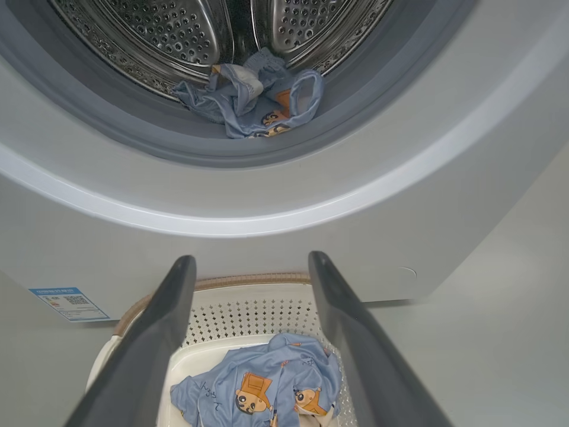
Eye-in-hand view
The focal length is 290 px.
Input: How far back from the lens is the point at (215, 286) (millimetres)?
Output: 375mm
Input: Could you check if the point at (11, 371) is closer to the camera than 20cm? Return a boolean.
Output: False
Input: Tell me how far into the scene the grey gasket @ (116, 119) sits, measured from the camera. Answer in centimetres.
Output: 22.7cm
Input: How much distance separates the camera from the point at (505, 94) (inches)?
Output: 9.6in
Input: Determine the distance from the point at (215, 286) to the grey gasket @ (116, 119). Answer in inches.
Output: 9.2in
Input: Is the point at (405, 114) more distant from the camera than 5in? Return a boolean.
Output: True
